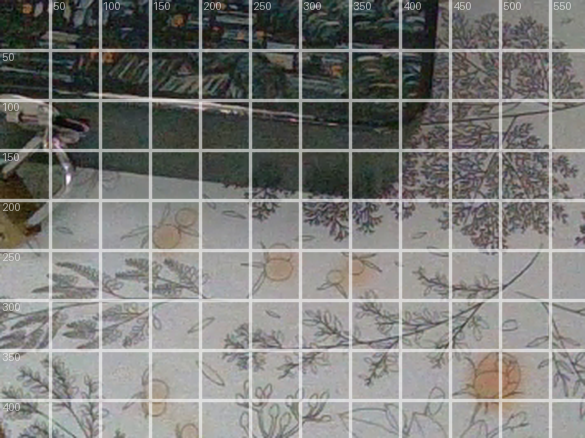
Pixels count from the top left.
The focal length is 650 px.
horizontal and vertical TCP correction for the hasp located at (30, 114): left 9 centimetres / up 1 centimetre
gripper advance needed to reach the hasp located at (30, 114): 12 centimetres
